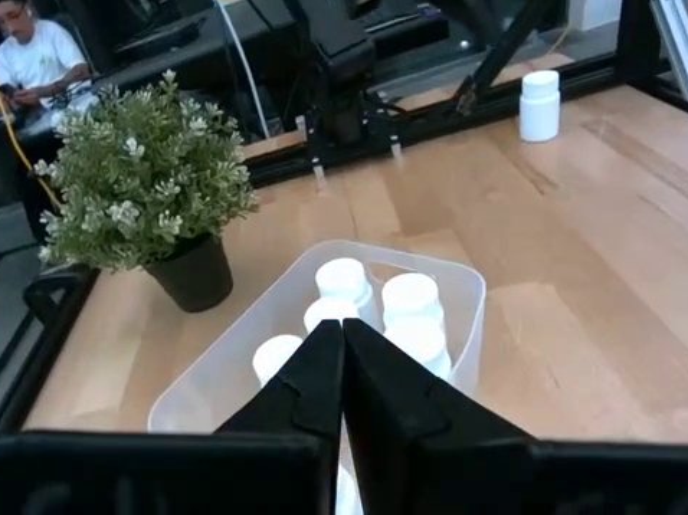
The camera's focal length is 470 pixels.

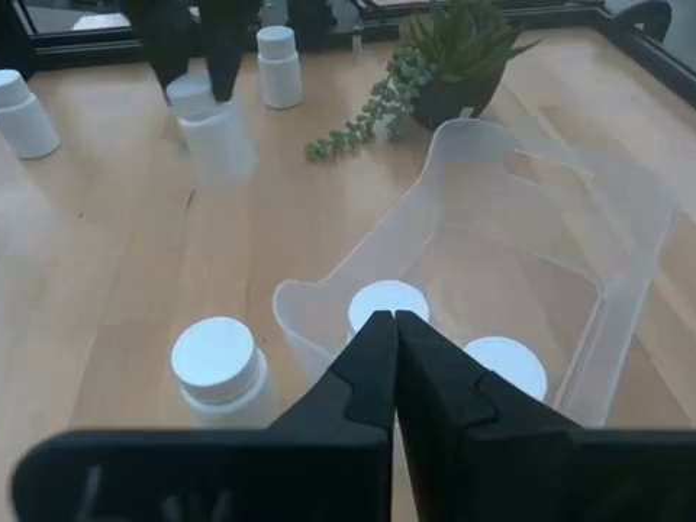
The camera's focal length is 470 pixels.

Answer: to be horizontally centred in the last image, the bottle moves right.
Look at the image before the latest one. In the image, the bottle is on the right.
